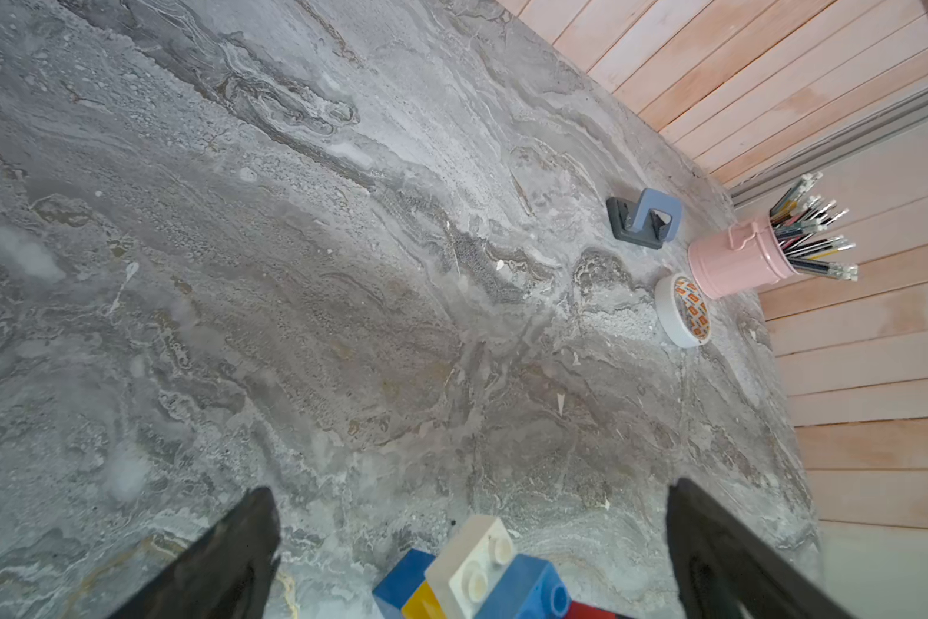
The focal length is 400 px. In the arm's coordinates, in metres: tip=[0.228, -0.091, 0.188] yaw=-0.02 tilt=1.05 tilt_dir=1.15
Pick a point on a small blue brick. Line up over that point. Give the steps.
Small blue brick: pixel (403, 581)
Going straight down, the gripper lands at: (297, 489)
Offset right in the image ≈ 0.062 m
Offset up in the image ≈ -0.044 m
Image right, in the arm's axes = (cos(yaw), sin(yaw)) = (cos(-0.02), sin(-0.02)) = (1.000, -0.020)
Image up, in the arm's axes = (-sin(yaw), cos(yaw)) = (0.020, 1.000)
Move = offset right * image right + offset up * image up = 0.062 * (1.000, -0.020) + (-0.044) * (0.020, 1.000) = (0.061, -0.045) m
Goal = tip + move = (0.228, -0.091) + (0.061, -0.045) = (0.289, -0.136) m
Length of the move = sqrt(0.061^2 + (-0.045)^2) = 0.076 m
Lined up before the move (within 0.02 m)? 0.076 >= 0.02, so no
